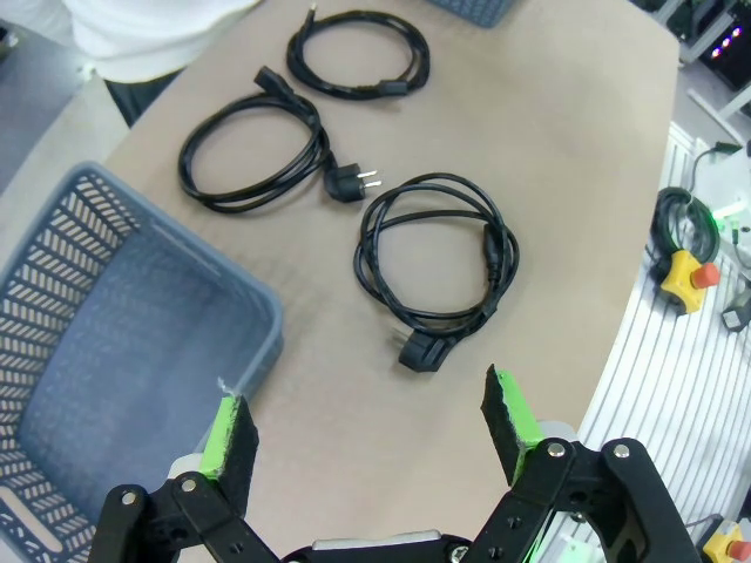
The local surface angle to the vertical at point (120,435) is 89°.
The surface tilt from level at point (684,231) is 14°.
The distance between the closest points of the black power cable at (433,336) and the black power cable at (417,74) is 3.6 inches.
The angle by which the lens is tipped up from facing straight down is 15°.
